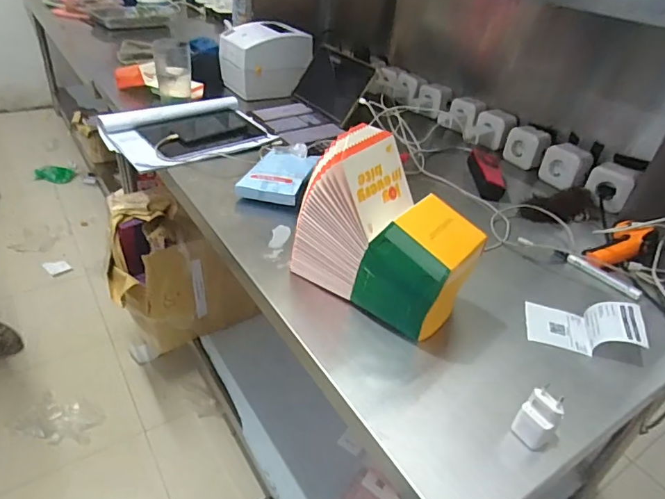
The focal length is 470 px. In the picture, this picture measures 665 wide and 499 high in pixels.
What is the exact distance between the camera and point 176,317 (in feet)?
4.28

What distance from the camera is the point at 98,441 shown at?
131.6 cm

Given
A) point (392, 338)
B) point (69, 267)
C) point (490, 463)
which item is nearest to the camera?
point (490, 463)

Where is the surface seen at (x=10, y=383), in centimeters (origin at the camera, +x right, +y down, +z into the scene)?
(-97.2, 40.2, 141.2)

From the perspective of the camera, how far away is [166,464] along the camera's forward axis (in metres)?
1.28

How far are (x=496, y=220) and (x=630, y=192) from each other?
0.25 m

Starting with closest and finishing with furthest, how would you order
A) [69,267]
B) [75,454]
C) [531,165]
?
[531,165] < [75,454] < [69,267]

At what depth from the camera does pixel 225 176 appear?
0.93 meters

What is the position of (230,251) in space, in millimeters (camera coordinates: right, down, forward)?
(-158, 2, 727)

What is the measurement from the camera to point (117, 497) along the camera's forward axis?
3.953 ft

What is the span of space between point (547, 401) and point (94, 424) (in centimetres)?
129.4

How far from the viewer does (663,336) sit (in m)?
0.71

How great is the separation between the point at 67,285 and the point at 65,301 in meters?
0.09

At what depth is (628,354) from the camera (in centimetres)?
63.4

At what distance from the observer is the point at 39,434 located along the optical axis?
1297 millimetres

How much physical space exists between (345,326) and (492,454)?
22.7 cm

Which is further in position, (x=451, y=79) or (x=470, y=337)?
(x=451, y=79)

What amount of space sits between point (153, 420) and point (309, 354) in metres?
1.00

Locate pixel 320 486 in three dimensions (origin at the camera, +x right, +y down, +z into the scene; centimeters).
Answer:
(-2.9, 56.0, 112.3)

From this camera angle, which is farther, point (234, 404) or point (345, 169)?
point (234, 404)

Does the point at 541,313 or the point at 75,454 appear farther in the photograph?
the point at 75,454

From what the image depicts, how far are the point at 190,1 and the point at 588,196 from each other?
86.89 inches

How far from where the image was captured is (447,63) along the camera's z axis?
55.79 inches
